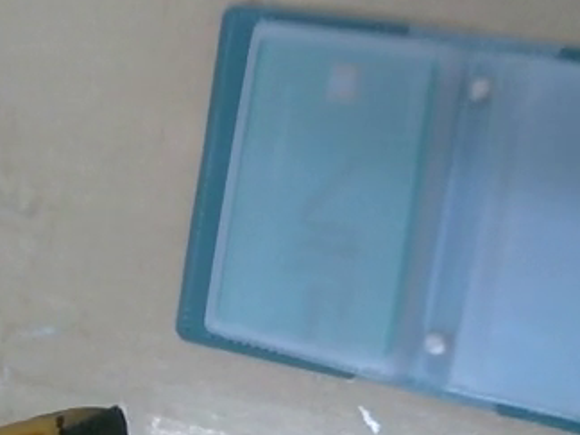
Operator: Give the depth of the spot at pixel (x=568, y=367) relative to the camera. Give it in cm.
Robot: 18.5 cm from the camera.
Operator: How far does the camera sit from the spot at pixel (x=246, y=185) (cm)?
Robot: Depth: 21.5 cm.
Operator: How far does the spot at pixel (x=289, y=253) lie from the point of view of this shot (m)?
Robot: The depth is 0.211 m.
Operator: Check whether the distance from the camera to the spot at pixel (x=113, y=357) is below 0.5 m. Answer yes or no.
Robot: Yes
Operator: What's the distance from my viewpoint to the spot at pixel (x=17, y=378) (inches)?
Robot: Approximately 10.0 in.
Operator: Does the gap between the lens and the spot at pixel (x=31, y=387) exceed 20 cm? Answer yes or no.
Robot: Yes
